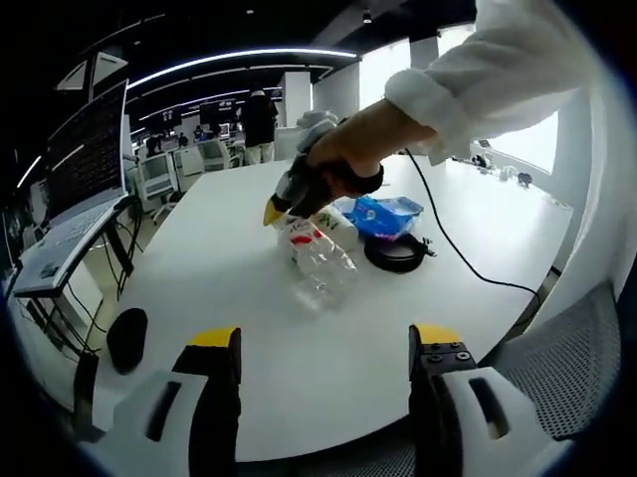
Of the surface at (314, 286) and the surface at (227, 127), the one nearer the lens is the surface at (314, 286).
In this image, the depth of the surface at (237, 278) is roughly 30 cm.
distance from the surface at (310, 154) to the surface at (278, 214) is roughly 10 cm
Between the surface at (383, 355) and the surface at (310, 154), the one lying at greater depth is the surface at (310, 154).
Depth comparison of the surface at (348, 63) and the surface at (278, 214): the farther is the surface at (348, 63).
